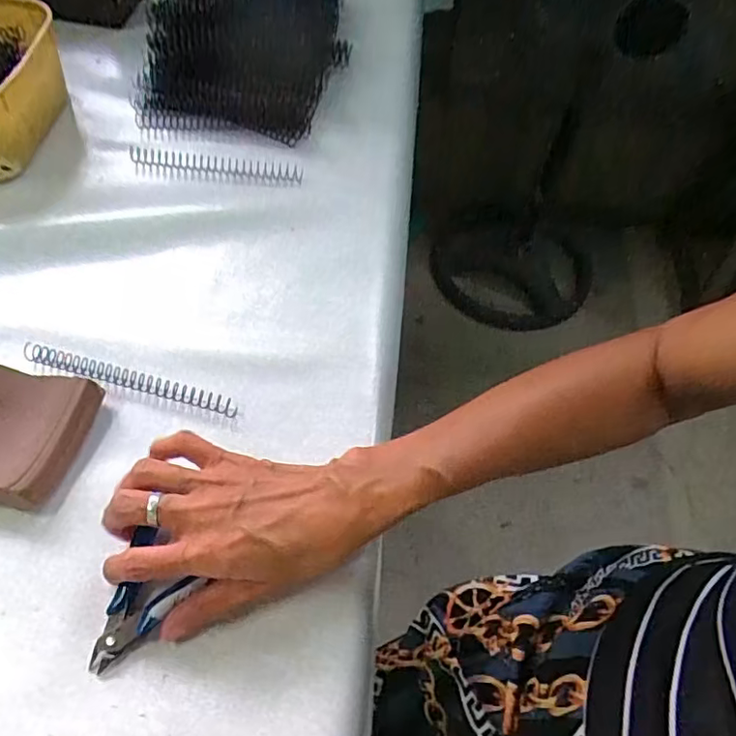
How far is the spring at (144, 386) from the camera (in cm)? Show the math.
Edges: (23, 350), (239, 411)
Physical size ≈ 15.3 cm
Size in pixels = √((239 − 23)² + (411 − 350)²) = 224 px
Focal length ≈ 580 px
Depth = focal length × physical size / size in pixels = 580 × 15.3 / 224 = 39.6 cm
